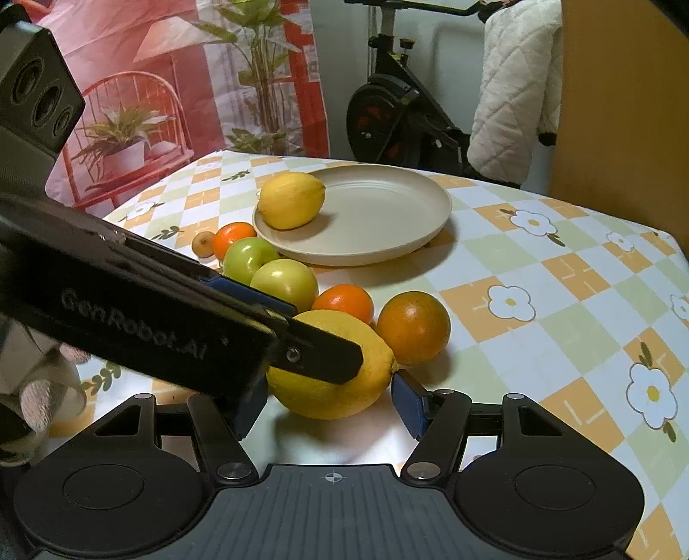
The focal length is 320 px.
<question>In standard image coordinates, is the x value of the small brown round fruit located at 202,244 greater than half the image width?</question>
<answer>No</answer>
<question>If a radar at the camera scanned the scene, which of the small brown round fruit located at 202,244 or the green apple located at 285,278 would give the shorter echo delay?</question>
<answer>The green apple</answer>
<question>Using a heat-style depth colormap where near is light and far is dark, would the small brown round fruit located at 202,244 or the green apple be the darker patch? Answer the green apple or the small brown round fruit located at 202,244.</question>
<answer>The small brown round fruit</answer>
